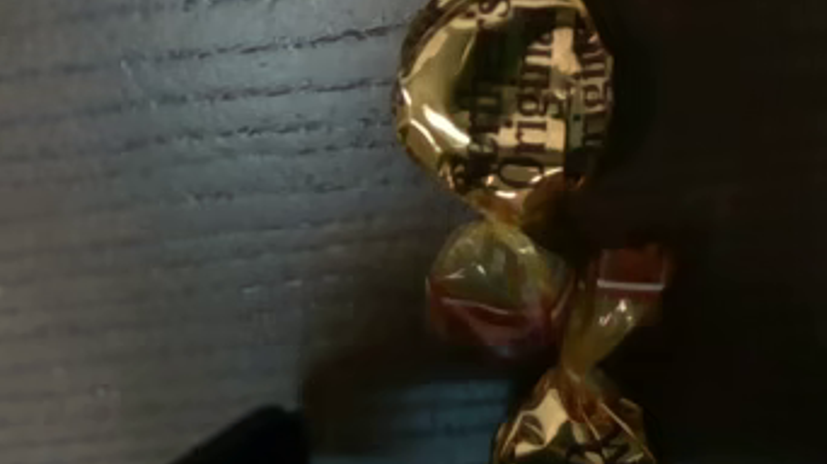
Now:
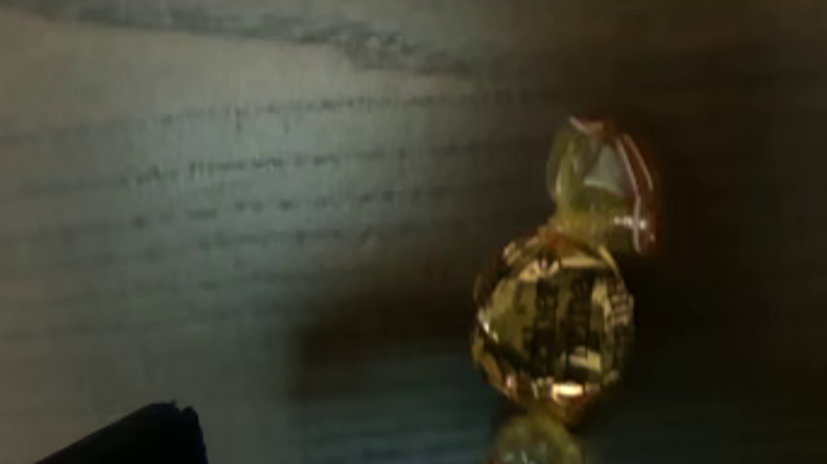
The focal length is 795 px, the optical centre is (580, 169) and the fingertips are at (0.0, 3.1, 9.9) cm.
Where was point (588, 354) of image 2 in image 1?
[548, 124]
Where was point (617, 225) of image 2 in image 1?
out of view
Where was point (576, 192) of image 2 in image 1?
out of view
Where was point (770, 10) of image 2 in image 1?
out of view
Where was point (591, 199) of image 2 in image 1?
out of view
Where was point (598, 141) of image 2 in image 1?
out of view
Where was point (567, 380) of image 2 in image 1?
[518, 164]
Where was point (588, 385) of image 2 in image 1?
[549, 169]
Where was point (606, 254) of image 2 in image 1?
out of view
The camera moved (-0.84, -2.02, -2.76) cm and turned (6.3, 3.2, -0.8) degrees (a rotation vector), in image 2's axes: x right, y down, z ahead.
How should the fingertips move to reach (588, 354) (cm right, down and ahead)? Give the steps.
Same point in image 1: (548, 124)
Lens distortion: small
With the camera's turn undone = (548, 124) rotated by (-6.3, -3.2, 0.8) degrees = (503, 211)
Parallax in y = 211 - 354 = -143 px
Pixels from centre = 211 - 169 = 42 px
Depth = (focal length * move down - pixels from centre * move ahead) / parallax = (795 * (-2.02) - 42 * (-2.76)) / (-143) = (-1605.9 - (-115.92)) / (-143) = -1489.98 / (-143) = 10.4 cm
Right of the camera = (x - centre x) * depth / focal length = (588 - 580) * 10.4 / 795 = 0.1 cm
Down from the camera = (y - centre y) * depth / focal length = (354 - 169) * 10.4 / 795 = 2.4 cm
From the fingertips = (right, down, depth) - fingertips = (0.1, 2.4, 10.4) - (0.0, 3.1, 9.9) = (0.1, -0.7, 0.5) cm
Between the fingers? maybe
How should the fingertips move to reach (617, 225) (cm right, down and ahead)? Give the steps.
Same point in image 1: out of view, so can't triangulate
Depth ≈ 10.4 cm
Right of the camera = (x - centre x) * depth / focal length = (617 - 580) * 10.4 / 795 = 0.5 cm
Down from the camera = (y - centre y) * depth / focal length = (225 - 169) * 10.4 / 795 = 0.7 cm
From the fingertips = (right, down, depth) - fingertips = (0.5, 0.7, 10.4) - (0.0, 3.1, 9.9) = (0.5, -2.4, 0.5) cm
Between the fingers? no
